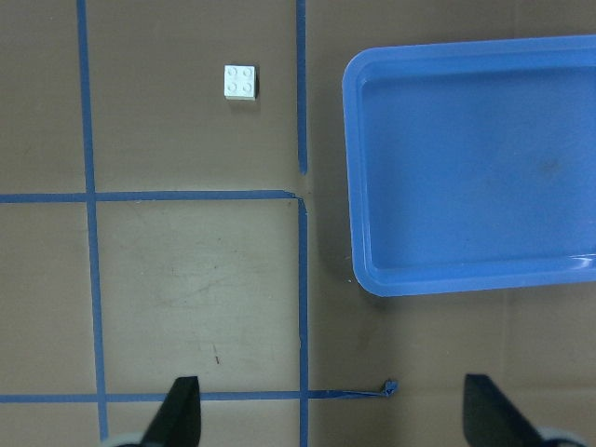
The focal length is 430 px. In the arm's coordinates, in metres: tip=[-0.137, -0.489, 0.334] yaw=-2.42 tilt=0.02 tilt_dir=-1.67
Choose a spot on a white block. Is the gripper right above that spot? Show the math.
White block: at (238, 76)
Spot straight below the gripper: (307, 246)
Gap right in the picture ≈ -0.074 m
Gap up in the picture ≈ 0.192 m
Picture right, in the arm's axes = (cos(yaw), sin(yaw)) = (cos(-2.42), sin(-2.42)) = (-0.751, -0.661)
Picture up, in the arm's axes = (-sin(yaw), cos(yaw)) = (0.661, -0.751)
Move = gap right × picture right + gap up × picture up = -0.074 × (-0.751, -0.661) + 0.192 × (0.661, -0.751) = (0.182, -0.095) m
Target = tip + move = (-0.137, -0.489) + (0.182, -0.095) = (0.045, -0.584) m
Length of the move = √(0.182² + (-0.095)²) = 0.205 m
Lined up (within 0.02 m)? 0.205 ≥ 0.02, so no
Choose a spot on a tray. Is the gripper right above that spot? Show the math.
Tray: at (470, 135)
Spot straight below the gripper: (307, 246)
Gap right in the picture ≈ 0.187 m
Gap up in the picture ≈ 0.126 m
Picture right, in the arm's axes = (cos(yaw), sin(yaw)) = (cos(-2.42), sin(-2.42)) = (-0.751, -0.661)
Picture up, in the arm's axes = (-sin(yaw), cos(yaw)) = (0.661, -0.751)
Move = gap right × picture right + gap up × picture up = 0.187 × (-0.751, -0.661) + 0.126 × (0.661, -0.751) = (-0.057, -0.218) m
Target = tip + move = (-0.137, -0.489) + (-0.057, -0.218) = (-0.194, -0.707) m
Length of the move = √((-0.057)² + (-0.218)²) = 0.225 m
Lined up (within 0.02 m)? 0.225 ≥ 0.02, so no
